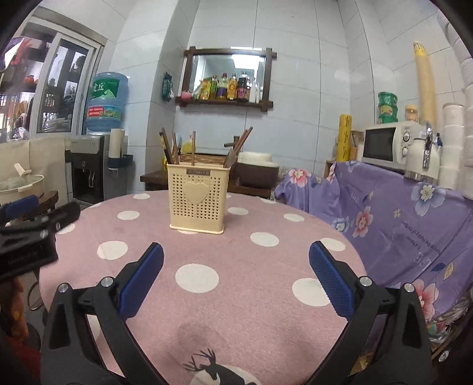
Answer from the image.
Edge to edge, the cream utensil holder at column 197, row 189 spans 131 mm.
The range from the camera to the purple floral cloth at column 365, row 202 is 722 mm.
